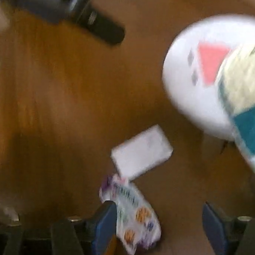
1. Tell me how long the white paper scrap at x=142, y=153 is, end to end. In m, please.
0.134 m
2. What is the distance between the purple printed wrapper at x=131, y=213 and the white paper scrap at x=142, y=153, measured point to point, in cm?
14.0 cm
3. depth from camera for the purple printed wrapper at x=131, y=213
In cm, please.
54.5 cm
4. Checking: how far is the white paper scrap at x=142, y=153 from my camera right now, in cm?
61.9 cm
